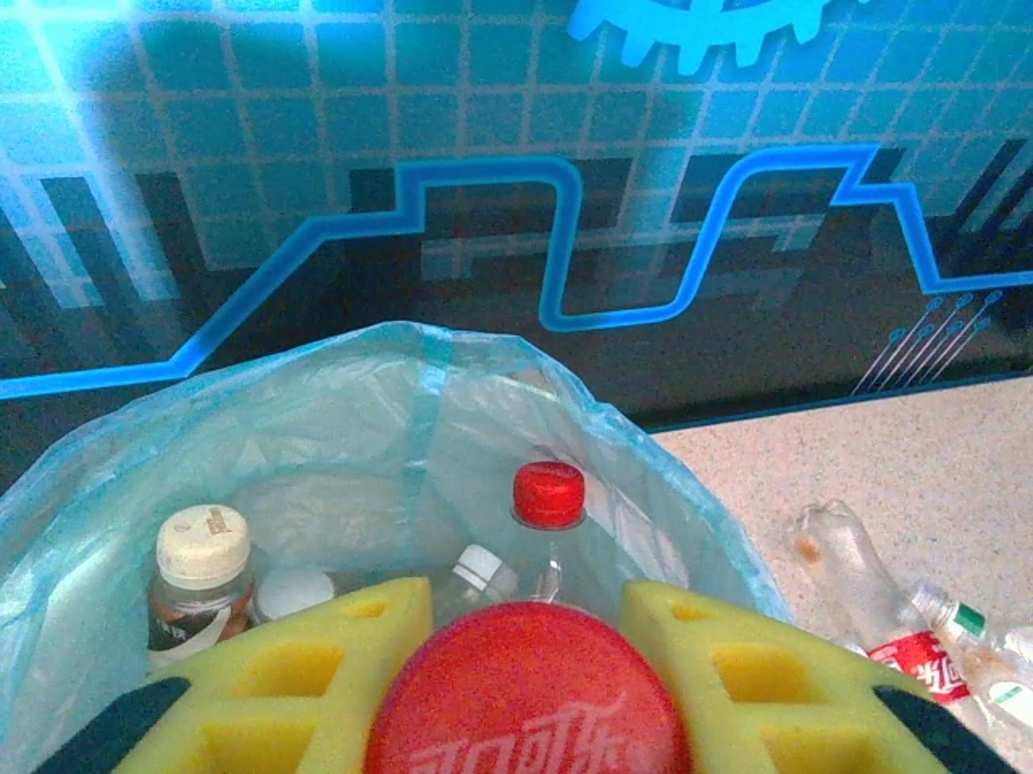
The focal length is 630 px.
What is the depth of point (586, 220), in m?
0.421
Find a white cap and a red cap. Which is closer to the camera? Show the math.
White cap: at (202, 540), depth ≈ 23.2 cm
Red cap: at (528, 686), depth ≈ 6.2 cm
Depths: 6.2 < 23.2
Closer: red cap
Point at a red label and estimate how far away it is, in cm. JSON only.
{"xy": [915, 653], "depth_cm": 44.3}
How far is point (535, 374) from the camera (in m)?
0.245
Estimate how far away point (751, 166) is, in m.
0.422
